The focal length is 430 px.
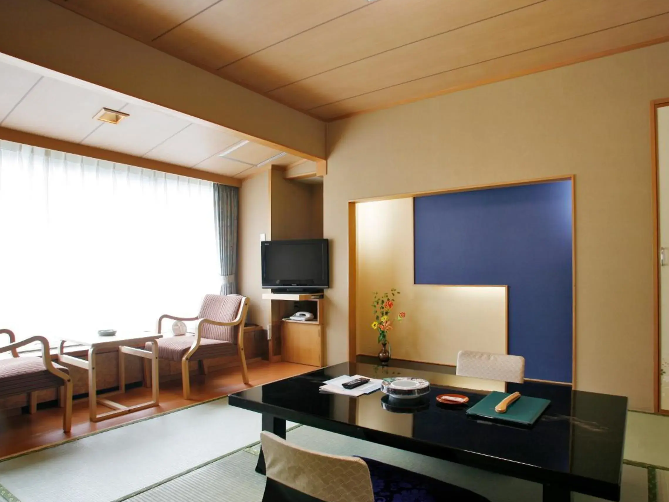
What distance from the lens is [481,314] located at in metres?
4.53

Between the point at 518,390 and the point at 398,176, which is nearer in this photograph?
the point at 518,390

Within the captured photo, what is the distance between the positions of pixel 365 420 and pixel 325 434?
1.22 meters

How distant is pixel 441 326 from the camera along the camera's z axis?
4.86m

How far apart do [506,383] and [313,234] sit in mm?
4068

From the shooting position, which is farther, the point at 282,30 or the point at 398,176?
the point at 398,176

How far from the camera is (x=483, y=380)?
2.31m

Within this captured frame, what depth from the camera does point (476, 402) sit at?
1.90 metres

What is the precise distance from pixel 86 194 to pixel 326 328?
276 centimetres

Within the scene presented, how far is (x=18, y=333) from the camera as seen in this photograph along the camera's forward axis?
3.91 meters

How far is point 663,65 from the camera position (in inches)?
119

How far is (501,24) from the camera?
2.94 meters

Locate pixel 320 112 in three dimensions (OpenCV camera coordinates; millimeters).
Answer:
(-133, -1469, 4671)

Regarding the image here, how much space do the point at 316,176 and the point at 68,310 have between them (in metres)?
2.91

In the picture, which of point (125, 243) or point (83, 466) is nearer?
point (83, 466)

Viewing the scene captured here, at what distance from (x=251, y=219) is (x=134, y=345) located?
2.27 meters

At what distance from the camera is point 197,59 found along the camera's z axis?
11.5 ft

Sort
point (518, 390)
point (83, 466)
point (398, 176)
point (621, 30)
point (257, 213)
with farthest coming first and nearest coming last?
point (257, 213), point (398, 176), point (621, 30), point (83, 466), point (518, 390)

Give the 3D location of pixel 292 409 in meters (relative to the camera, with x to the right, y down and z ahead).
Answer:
(-0.18, 0.71, 1.92)

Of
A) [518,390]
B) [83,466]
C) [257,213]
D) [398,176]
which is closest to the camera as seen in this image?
[518,390]

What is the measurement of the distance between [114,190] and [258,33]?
8.04 ft

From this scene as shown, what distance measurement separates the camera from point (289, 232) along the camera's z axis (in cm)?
556

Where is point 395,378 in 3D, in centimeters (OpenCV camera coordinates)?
(31, 64, 212)
